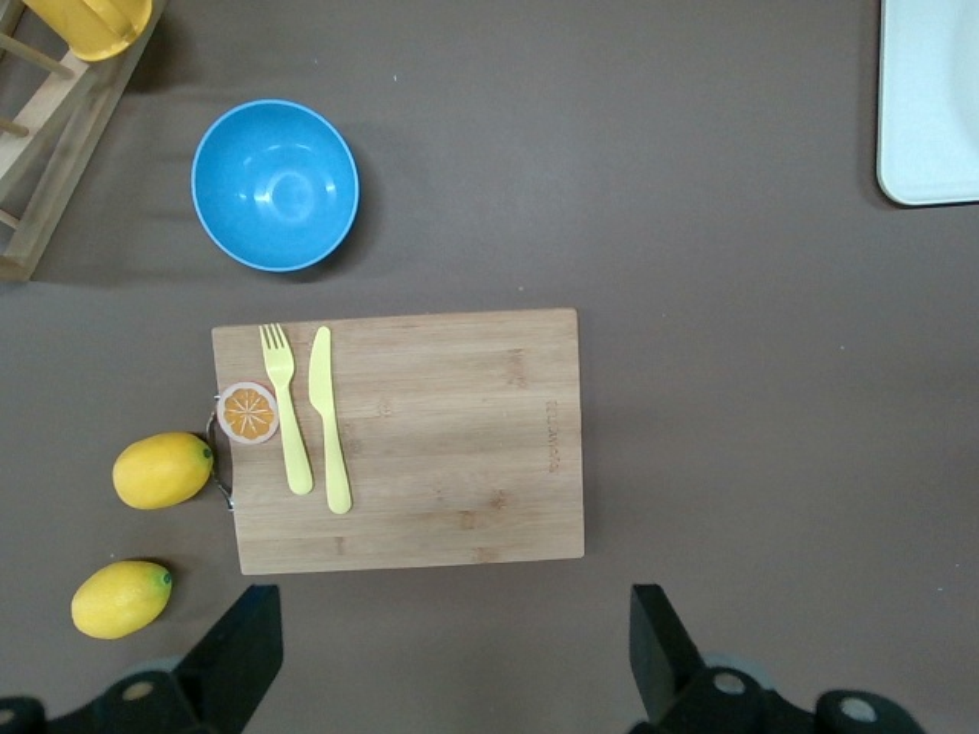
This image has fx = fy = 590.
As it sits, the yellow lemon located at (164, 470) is 5.9 centimetres tall.
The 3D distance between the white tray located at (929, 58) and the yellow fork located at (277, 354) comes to 63.3 centimetres.
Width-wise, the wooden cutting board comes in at 32.5 centimetres.
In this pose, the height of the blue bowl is 5.1 centimetres.
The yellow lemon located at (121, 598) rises 6.0 centimetres from the table.
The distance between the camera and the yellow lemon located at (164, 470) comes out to 50.7 centimetres.
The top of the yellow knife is 1.6 centimetres above the table.
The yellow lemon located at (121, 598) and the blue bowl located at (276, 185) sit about 39.1 centimetres from each other.
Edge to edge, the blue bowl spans 13.2 centimetres.
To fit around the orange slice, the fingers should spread 5.5 centimetres.
